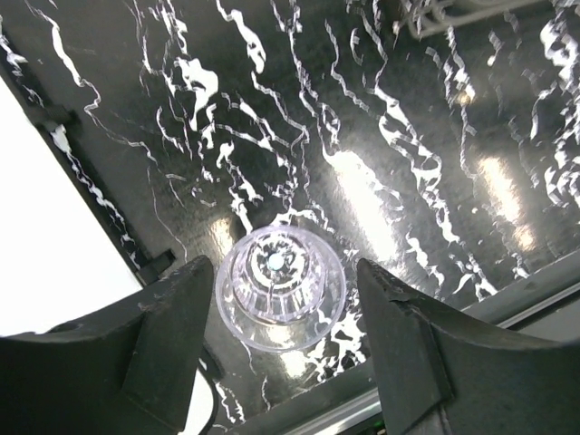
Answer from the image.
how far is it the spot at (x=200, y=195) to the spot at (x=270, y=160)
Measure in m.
0.067
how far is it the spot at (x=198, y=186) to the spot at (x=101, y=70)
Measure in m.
0.124
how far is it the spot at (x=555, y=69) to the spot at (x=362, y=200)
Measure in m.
0.211
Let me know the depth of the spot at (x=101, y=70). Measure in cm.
28.9
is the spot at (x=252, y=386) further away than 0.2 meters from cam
Yes
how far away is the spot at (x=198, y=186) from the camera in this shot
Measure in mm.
304
